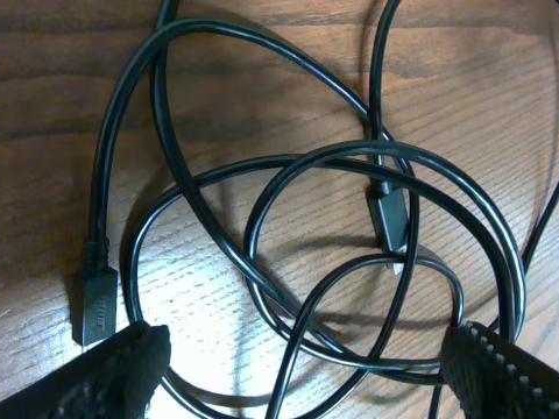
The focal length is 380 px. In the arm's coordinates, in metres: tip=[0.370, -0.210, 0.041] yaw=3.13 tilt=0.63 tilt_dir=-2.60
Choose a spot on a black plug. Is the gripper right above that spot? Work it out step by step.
Black plug: pixel (94, 284)
Spot straight below the gripper: (233, 286)
Gap right in the picture ~ -0.044 m
Gap up in the picture ~ 0.009 m
Picture right, in the arm's axes = (cos(yaw), sin(yaw)) = (cos(3.13), sin(3.13)) = (-1.000, 0.012)
Picture up, in the arm's axes = (-sin(yaw), cos(yaw)) = (-0.012, -1.000)
Move = gap right * picture right + gap up * picture up = -0.044 * (-1.000, 0.012) + 0.009 * (-0.012, -1.000) = (0.044, -0.010) m
Target = tip + move = (0.370, -0.210) + (0.044, -0.010) = (0.414, -0.220) m
Distance to move = sqrt(0.044**2 + (-0.010)**2) = 0.045 m
Lined up (within 0.02 m)? 0.045 >= 0.02, so no
